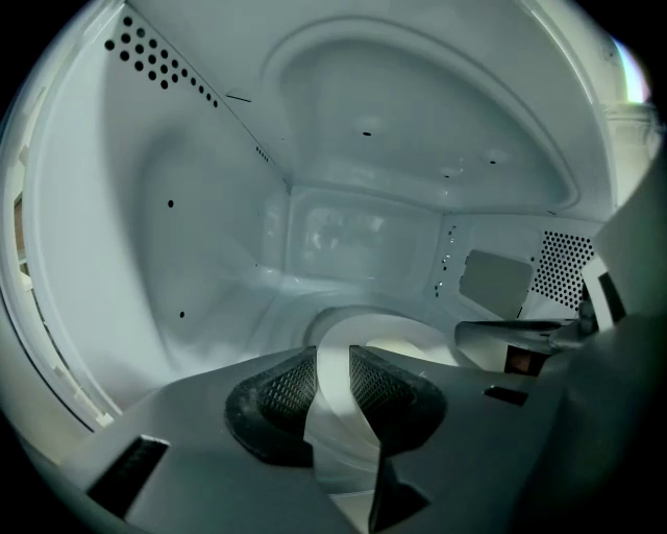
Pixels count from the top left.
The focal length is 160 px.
Operator: For this image, determine the depth of the point at (387, 398).
Robot: approx. 0.064 metres
Operator: Checking: how far is the point at (318, 390) from my camera right now?
Robot: approx. 0.094 metres
Operator: When you look at this photo, can you tell me which of the two, the point at (389, 224) or the point at (283, 147), is positioned farther away from the camera that took it?
Robot: the point at (389, 224)
Operator: From this vantage point, how far off is the point at (352, 296)?
Robot: approx. 0.266 metres
Operator: If I'm looking through this camera, how far away is the point at (474, 204)?
Robot: approx. 0.170 metres
Operator: So how far away from us is the point at (360, 141) in this picture?
Robot: approx. 0.121 metres
